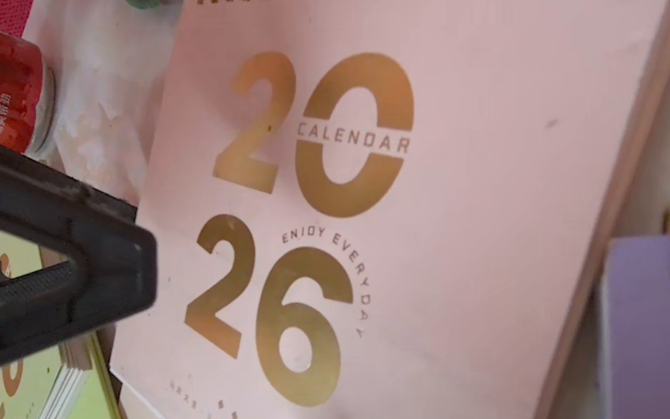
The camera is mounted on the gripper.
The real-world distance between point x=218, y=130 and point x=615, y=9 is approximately 11.5 cm.
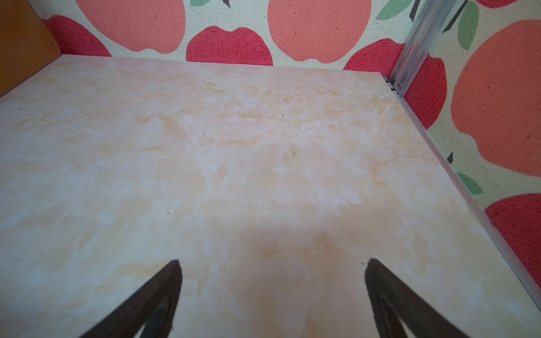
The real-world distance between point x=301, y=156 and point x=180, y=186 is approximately 14.3 cm.
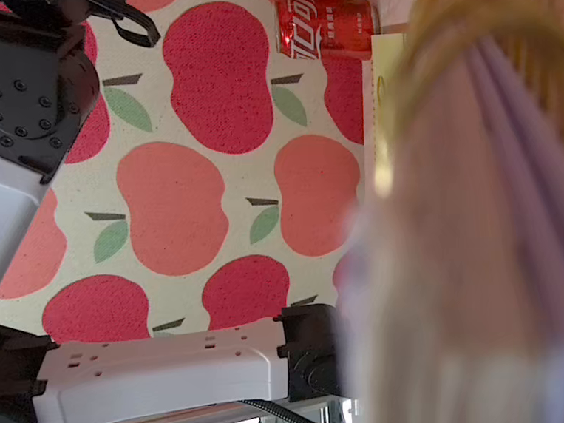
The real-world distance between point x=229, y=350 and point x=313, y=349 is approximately 7.5 cm.
